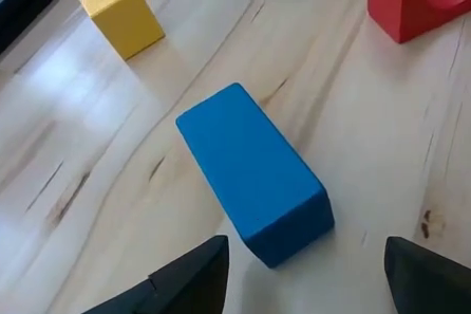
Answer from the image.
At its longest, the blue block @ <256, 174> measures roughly 6.6 centimeters.
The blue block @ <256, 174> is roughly 2.9 centimeters across.
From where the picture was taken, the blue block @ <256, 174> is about 10.9 centimeters away.
